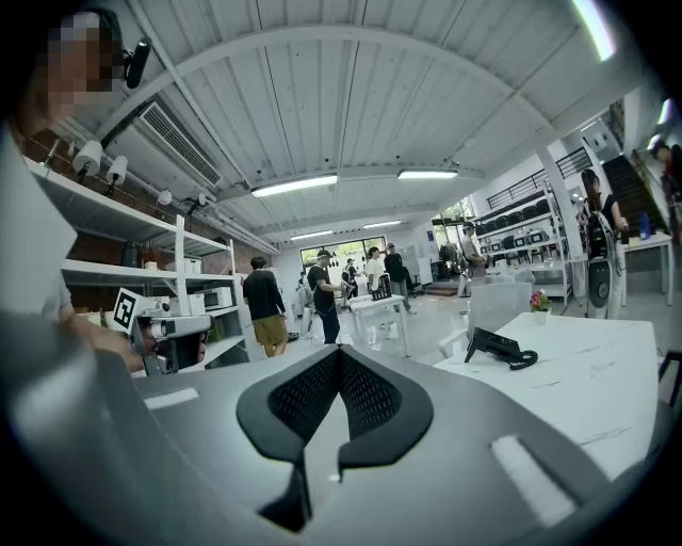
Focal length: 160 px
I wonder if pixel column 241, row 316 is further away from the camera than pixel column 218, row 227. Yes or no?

No

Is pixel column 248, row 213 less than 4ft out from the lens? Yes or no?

No

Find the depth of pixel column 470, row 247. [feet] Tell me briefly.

Depth: 7.4ft.

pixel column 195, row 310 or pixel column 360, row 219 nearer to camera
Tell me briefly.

Pixel column 195, row 310, I think.

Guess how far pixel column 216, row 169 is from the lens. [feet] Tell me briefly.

Estimated at 5.6ft.

